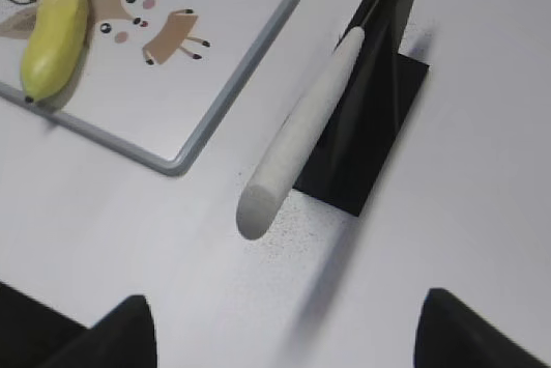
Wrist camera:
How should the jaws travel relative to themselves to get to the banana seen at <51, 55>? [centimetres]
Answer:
left 17.0, up 3.2, forward 30.3
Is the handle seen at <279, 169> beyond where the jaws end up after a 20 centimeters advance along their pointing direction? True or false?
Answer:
false
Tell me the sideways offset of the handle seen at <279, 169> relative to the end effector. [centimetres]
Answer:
left 0.2
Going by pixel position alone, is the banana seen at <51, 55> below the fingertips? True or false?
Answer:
false
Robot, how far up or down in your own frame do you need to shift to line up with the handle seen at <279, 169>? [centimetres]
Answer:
up 0.2
